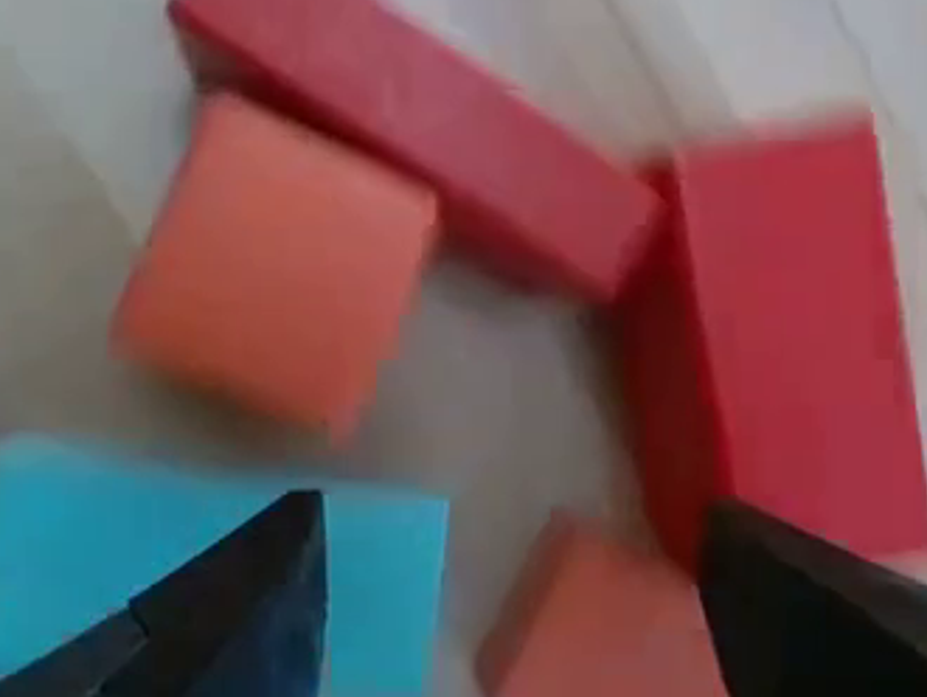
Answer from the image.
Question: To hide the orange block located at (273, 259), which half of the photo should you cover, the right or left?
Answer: Left

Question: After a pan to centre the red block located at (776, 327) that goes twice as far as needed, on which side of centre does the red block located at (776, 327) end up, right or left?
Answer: Left

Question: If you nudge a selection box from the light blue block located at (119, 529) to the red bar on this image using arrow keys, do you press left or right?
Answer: Right

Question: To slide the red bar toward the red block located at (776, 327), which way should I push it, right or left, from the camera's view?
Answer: Right

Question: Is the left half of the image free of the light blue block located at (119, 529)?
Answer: No

